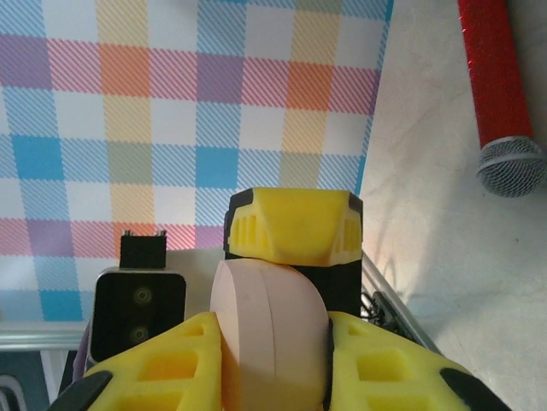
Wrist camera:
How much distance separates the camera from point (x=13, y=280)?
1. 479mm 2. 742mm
2

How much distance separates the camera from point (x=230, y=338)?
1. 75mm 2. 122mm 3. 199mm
1

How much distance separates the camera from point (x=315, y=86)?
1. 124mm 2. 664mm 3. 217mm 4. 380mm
2

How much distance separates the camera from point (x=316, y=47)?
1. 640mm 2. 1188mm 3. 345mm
1

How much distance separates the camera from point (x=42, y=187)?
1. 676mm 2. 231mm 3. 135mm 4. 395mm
1

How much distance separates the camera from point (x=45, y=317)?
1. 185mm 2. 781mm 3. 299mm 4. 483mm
2

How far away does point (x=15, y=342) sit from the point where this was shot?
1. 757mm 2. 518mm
1

